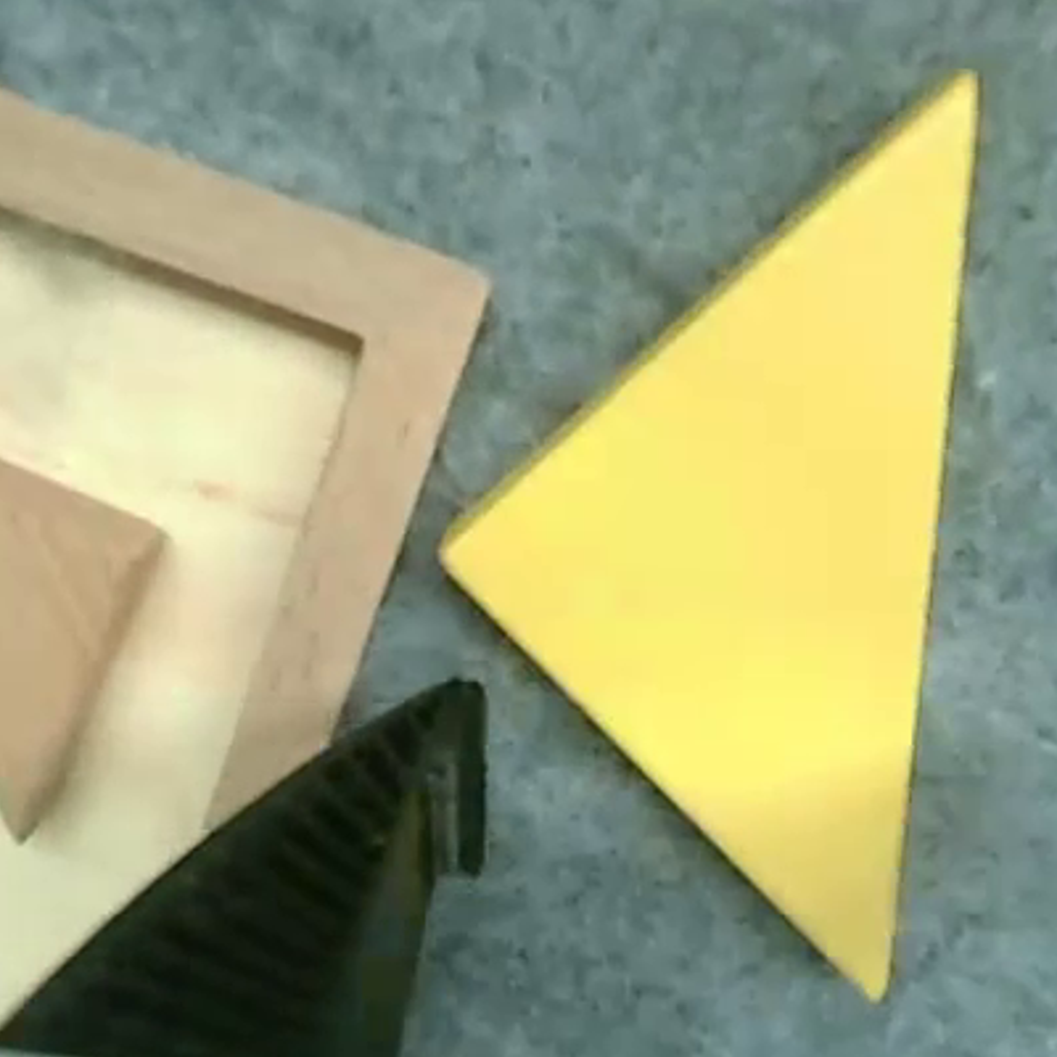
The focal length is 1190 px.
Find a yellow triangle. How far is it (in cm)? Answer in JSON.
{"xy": [770, 548], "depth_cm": 11.7}
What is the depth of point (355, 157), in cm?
11.9
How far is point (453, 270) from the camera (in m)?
0.113
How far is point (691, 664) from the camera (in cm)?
12.0
